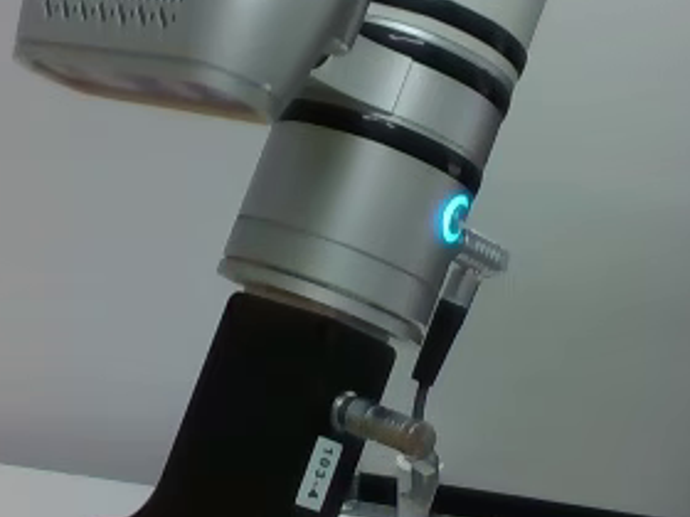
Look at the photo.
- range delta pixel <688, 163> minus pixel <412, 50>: 236.8 centimeters.
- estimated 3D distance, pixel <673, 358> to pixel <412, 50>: 254.6 centimeters.
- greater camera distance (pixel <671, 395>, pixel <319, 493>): Pixel <671, 395>.
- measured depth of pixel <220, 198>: 77.6 centimeters.
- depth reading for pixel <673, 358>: 287.3 centimeters.
